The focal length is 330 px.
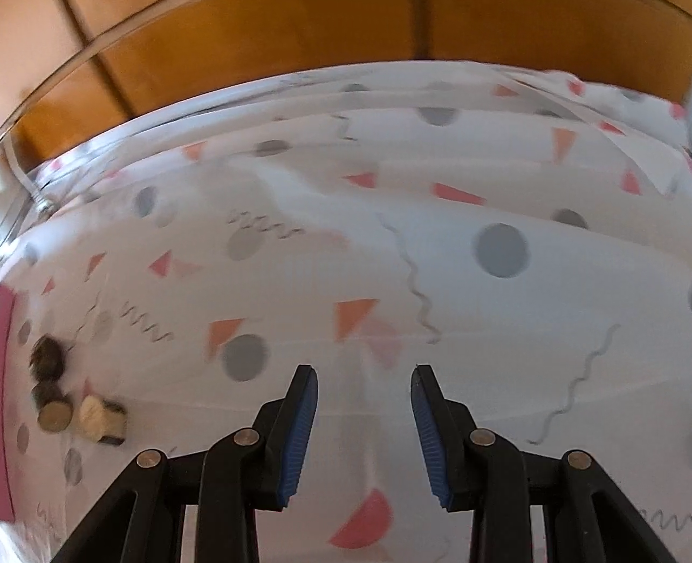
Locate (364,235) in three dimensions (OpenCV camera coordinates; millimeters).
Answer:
(12, -29, 209)

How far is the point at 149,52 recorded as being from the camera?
27.0 cm

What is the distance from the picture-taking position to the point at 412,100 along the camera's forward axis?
0.274m

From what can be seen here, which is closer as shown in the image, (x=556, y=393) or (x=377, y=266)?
(x=556, y=393)

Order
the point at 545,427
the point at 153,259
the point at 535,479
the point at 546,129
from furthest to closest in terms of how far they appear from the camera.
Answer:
the point at 153,259 → the point at 546,129 → the point at 545,427 → the point at 535,479

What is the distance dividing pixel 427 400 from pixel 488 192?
17.4 centimetres

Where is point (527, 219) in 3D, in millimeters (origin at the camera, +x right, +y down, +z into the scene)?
(97, -34, 157)

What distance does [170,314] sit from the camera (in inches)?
8.56

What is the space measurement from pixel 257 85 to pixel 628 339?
1.312 ft

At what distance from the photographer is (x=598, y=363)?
144 mm

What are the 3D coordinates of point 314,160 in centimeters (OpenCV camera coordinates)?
(-2.5, -9.1, 23.8)

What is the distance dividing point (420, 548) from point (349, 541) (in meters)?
0.037

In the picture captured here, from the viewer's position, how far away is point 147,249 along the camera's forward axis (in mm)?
254

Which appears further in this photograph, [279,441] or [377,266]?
[377,266]

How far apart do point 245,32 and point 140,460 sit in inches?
14.60

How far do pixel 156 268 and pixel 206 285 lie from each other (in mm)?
61

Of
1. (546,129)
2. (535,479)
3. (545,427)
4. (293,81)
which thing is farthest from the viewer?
(293,81)

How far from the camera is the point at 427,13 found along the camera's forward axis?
0.782 feet

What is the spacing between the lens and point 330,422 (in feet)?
0.538

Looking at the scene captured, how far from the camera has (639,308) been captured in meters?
0.131

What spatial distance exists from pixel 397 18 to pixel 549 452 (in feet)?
1.220

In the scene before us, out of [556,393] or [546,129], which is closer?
[556,393]

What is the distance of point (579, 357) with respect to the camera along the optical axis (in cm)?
14.9
